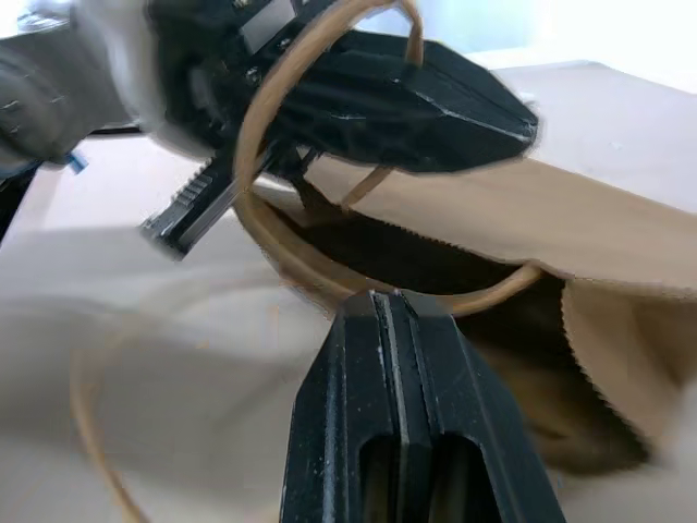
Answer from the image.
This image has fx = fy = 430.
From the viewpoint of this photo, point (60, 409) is 7.1 in away.
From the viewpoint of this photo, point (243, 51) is 4.5 in away.
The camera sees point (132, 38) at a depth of 4.5 in.
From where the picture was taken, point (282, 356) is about 7.6 in away.
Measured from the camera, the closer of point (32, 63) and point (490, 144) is point (490, 144).
